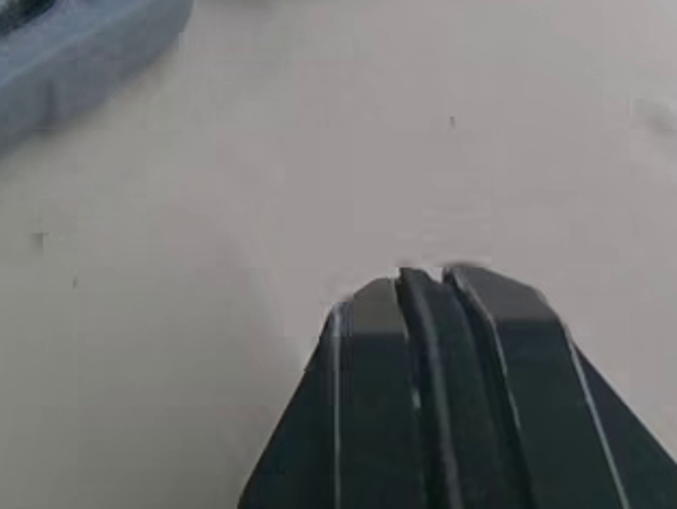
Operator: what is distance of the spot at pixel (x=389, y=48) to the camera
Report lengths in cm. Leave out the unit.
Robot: 16.9
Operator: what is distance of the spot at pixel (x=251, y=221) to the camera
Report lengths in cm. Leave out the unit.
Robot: 14.2
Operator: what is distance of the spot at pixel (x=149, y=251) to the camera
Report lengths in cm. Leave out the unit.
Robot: 13.4
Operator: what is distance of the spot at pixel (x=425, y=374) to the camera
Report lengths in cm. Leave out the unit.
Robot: 6.9
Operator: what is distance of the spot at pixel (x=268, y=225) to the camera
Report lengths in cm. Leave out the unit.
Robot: 14.2
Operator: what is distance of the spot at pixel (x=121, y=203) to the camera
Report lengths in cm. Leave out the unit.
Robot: 13.7
